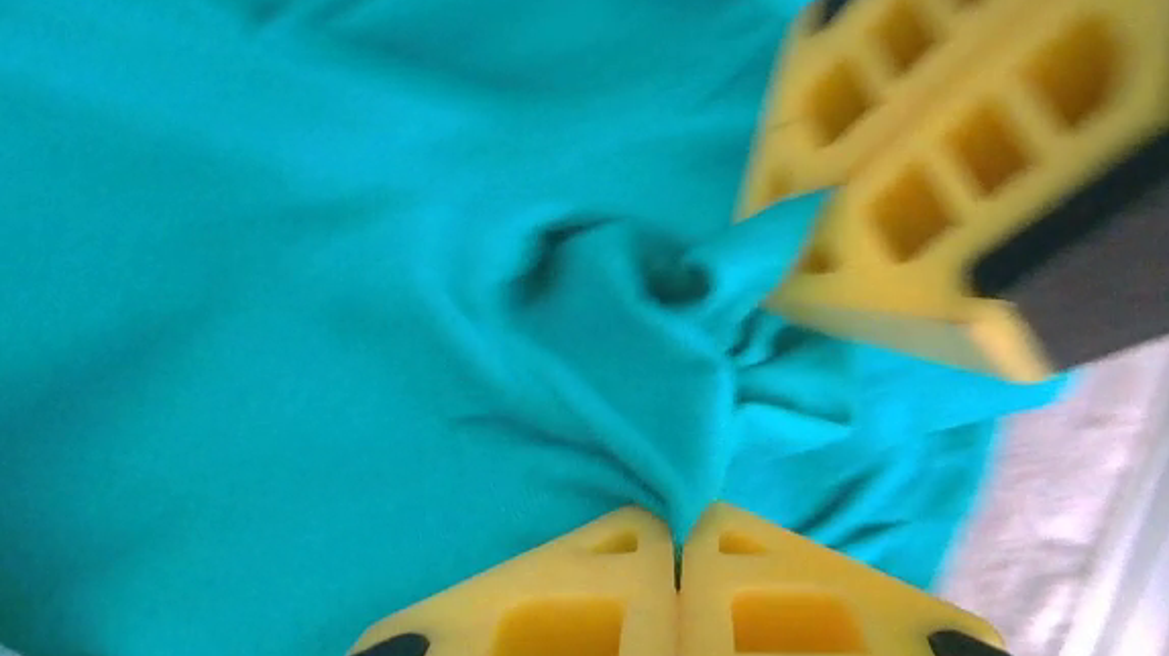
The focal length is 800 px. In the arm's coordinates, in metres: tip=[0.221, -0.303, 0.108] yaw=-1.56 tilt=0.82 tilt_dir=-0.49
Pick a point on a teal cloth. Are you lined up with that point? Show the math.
Teal cloth: pixel (387, 51)
Spot straight below the gripper: (507, 512)
Offset right in the picture ≈ -0.029 m
Offset up in the picture ≈ 0.094 m
Picture right, in the arm's axes = (cos(yaw), sin(yaw)) = (cos(-1.56), sin(-1.56)) = (0.011, -1.000)
Picture up, in the arm's axes = (-sin(yaw), cos(yaw)) = (1.000, 0.011)
Move = offset right × picture right + offset up × picture up = -0.029 × (0.011, -1.000) + 0.094 × (1.000, 0.011) = (0.094, 0.030) m
Goal = tip + move = (0.221, -0.303) + (0.094, 0.030) = (0.315, -0.273) m
Length of the move = √(0.094² + 0.030²) = 0.099 m
Lined up (within 0.02 m)? 0.099 ≥ 0.02, so no
